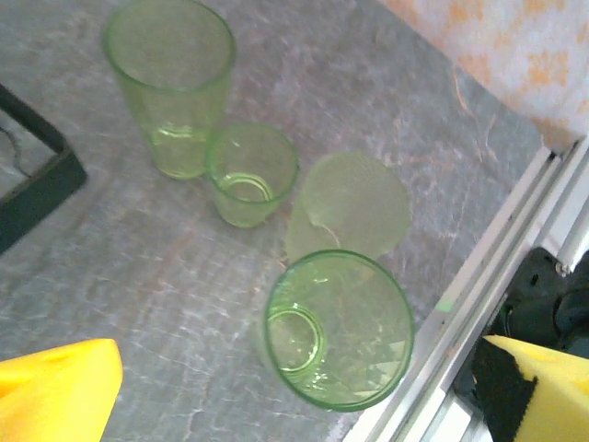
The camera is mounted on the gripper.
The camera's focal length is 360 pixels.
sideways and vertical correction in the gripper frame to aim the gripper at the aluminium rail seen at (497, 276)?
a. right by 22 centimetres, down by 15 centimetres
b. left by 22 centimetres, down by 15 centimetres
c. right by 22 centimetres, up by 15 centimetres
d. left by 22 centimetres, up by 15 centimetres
a
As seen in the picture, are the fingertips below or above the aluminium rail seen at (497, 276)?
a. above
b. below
b
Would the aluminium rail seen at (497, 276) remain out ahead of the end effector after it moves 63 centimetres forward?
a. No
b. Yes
a
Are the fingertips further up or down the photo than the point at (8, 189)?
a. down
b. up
a
